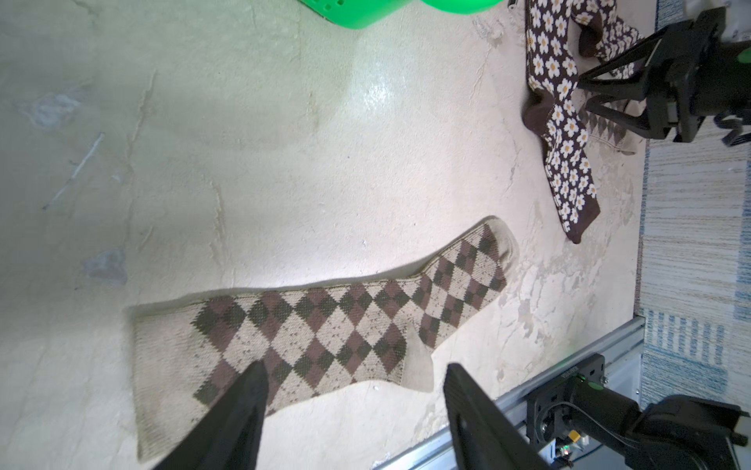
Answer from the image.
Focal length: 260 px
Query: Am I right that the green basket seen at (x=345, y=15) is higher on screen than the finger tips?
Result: yes
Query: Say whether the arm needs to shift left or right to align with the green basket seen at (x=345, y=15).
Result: left
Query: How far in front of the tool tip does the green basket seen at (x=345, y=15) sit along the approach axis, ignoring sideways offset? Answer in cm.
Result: 13.5
